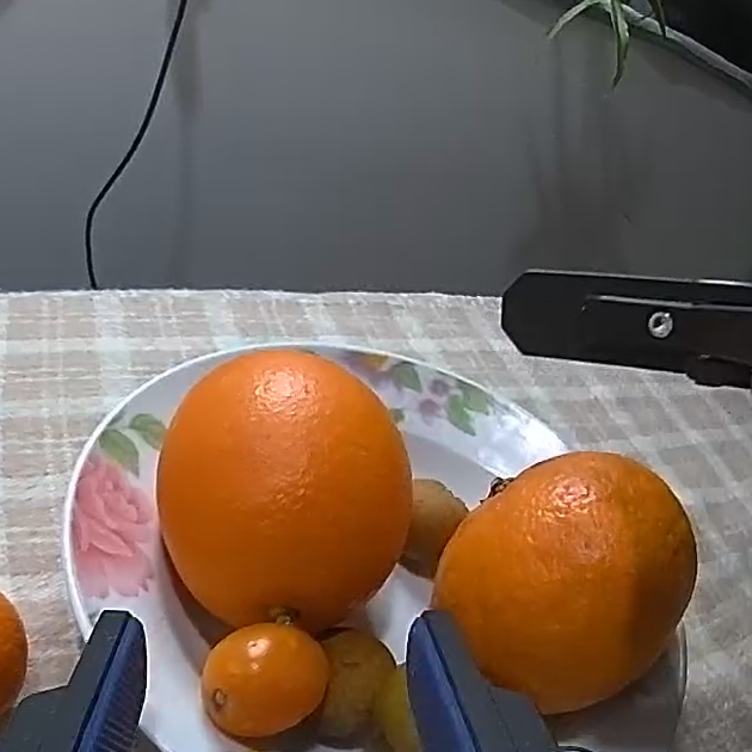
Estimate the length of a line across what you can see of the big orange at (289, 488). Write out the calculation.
True size ~ 6.2 cm
Edges: (156, 483), (412, 494)
Size in pixels = sqrt((412 - 156)**2 + (494 - 483)**2) = 256 px
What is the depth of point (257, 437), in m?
0.17
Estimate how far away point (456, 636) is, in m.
0.11
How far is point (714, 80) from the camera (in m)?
0.54
